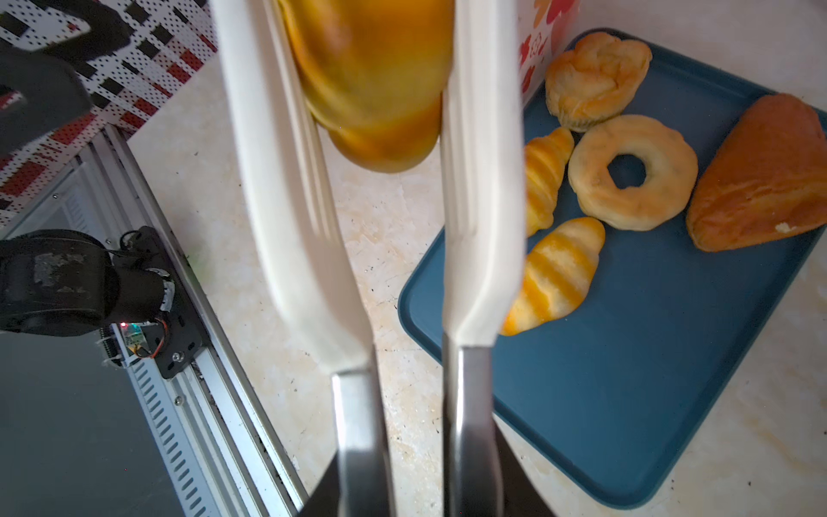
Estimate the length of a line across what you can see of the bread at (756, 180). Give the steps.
Real span ≈ 12.5 cm
Endpoints: (756, 101), (756, 244)
Apparent span = 244 - 101 = 143 px
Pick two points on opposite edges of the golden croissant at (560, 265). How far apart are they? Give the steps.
Real span ≈ 9.8 cm
Endpoints: (540, 324), (577, 218)
Apparent span = sqrt((577 - 540)^2 + (324 - 218)^2) = 112 px
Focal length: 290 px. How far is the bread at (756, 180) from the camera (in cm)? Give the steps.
Depth = focal length * real span / apparent span = 290 * 12.5 / 143 = 25.3 cm
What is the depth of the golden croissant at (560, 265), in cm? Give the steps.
Depth = focal length * real span / apparent span = 290 * 9.8 / 112 = 25.4 cm
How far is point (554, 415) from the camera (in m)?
0.269
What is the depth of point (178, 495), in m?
0.335
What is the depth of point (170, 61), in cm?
48.1
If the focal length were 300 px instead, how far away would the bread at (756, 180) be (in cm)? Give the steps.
Depth = focal length * real span / apparent span = 300 * 12.5 / 143 = 26.2 cm
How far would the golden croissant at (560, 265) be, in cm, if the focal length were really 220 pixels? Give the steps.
Depth = focal length * real span / apparent span = 220 * 9.8 / 112 = 19.2 cm
